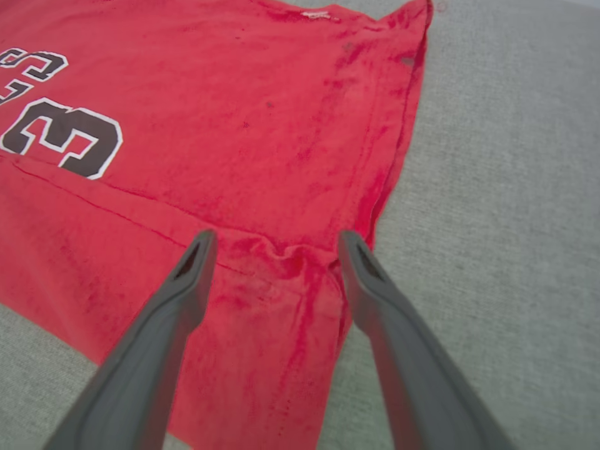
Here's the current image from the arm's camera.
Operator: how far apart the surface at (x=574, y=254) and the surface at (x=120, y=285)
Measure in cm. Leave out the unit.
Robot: 20.9
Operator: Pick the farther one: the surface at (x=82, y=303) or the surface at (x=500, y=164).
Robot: surface at (x=500, y=164)
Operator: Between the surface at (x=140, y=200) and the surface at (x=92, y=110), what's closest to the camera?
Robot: surface at (x=140, y=200)
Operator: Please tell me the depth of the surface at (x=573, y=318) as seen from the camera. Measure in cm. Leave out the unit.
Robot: 13.8
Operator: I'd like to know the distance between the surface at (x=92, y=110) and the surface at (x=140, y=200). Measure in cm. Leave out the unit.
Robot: 8.2
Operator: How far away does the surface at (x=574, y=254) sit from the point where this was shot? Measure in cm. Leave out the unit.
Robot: 14.9
